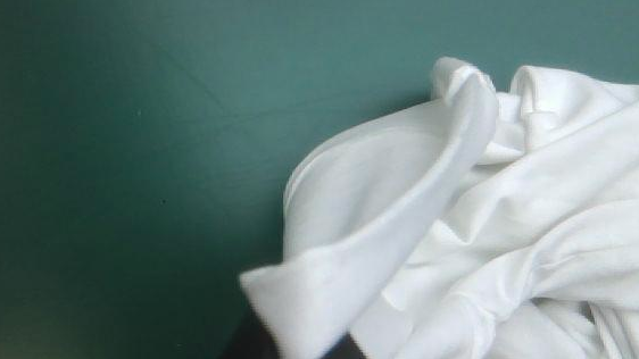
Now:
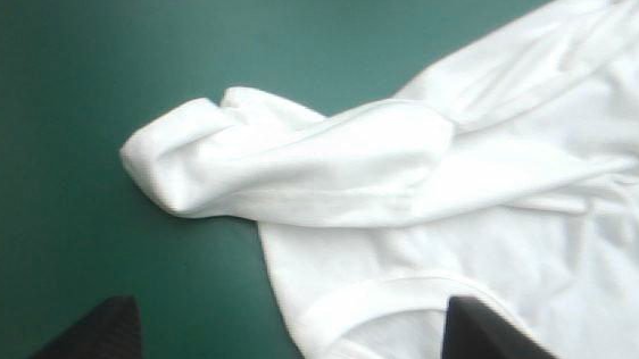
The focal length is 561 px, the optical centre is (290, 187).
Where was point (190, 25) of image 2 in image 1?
out of view
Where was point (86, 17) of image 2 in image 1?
out of view
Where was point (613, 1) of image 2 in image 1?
out of view
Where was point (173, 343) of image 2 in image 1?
[127, 191]
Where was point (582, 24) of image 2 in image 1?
out of view
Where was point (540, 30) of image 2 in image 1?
out of view
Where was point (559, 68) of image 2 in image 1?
out of view
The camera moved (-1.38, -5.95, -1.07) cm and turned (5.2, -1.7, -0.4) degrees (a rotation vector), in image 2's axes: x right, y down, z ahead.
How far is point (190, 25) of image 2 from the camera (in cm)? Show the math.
In image 1: out of view, so can't triangulate
Depth ≈ 35.8 cm
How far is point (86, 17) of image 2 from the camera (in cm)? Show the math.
In image 1: out of view, so can't triangulate
Depth ≈ 35.6 cm
